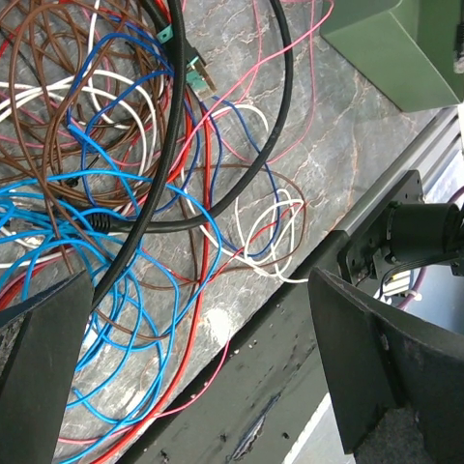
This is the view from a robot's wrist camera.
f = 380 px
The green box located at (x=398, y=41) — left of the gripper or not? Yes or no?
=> no
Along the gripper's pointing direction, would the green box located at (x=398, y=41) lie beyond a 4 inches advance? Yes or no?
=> yes
